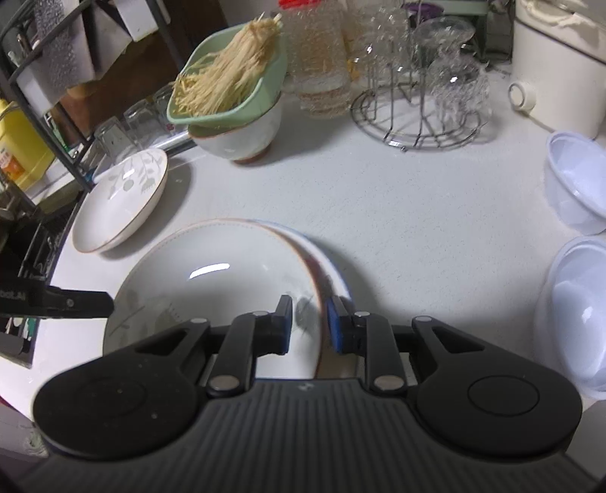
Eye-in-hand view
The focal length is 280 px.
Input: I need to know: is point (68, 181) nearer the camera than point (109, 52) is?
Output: No
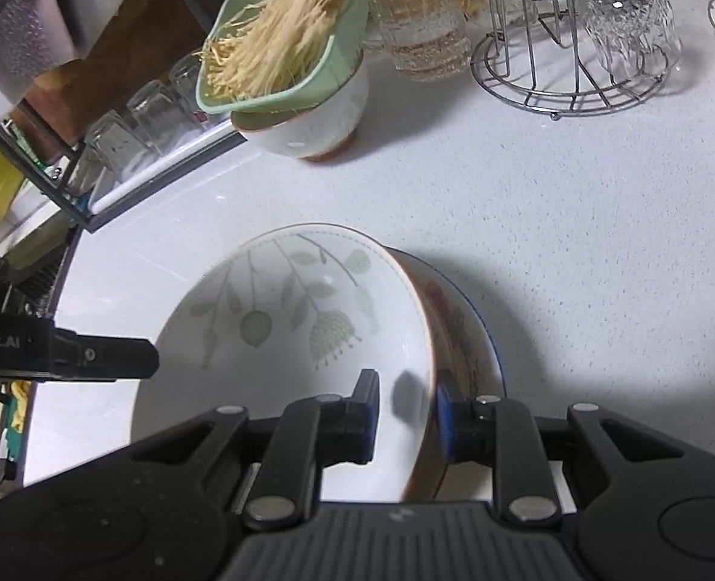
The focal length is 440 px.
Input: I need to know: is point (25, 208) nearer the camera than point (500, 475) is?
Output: No
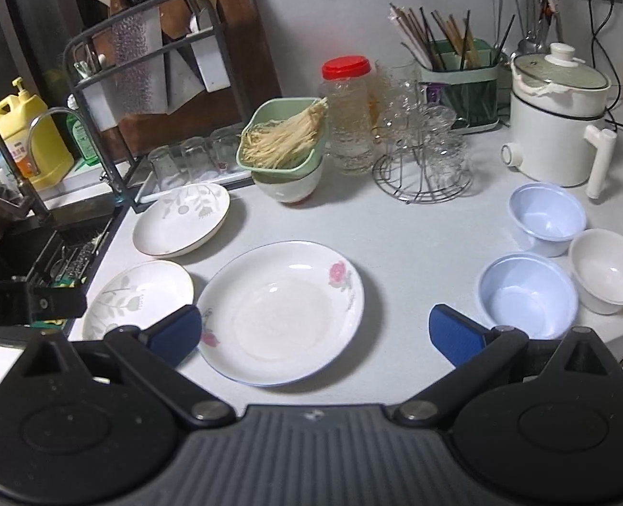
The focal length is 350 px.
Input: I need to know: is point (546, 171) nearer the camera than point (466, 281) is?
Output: No
